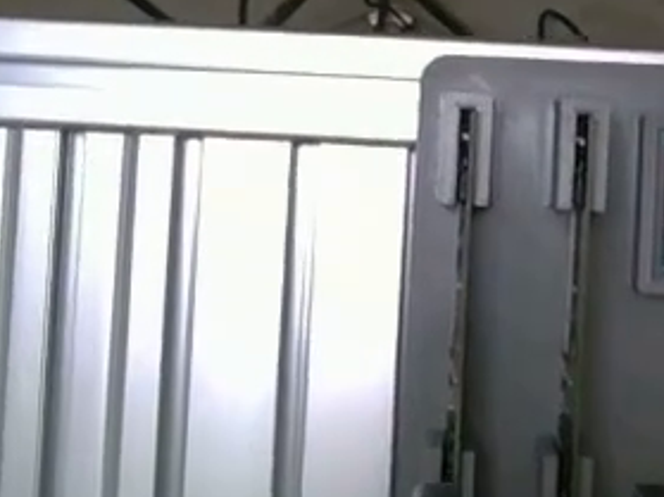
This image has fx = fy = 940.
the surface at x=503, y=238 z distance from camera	30.2 cm
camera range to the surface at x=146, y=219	33.0 cm
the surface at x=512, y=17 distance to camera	113.2 cm
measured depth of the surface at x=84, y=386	33.5 cm
